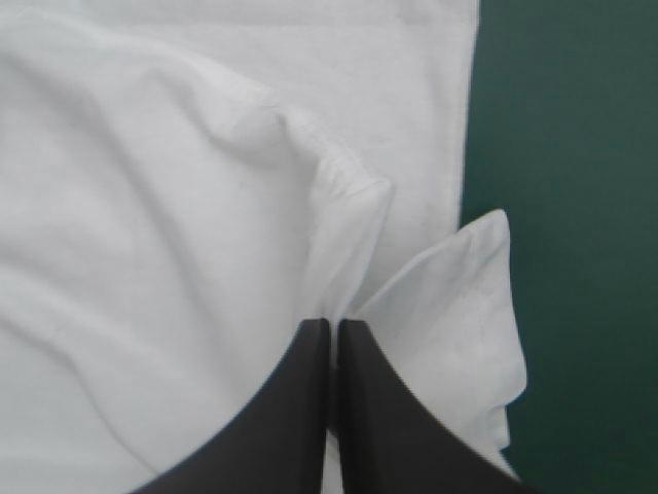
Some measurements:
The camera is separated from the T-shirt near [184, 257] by 21.4 cm.
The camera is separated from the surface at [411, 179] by 19.5 cm.
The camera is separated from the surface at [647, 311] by 18.7 cm.
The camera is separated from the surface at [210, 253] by 21.1 cm.
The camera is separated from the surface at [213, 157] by 20.8 cm.
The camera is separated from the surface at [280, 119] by 19.5 cm.
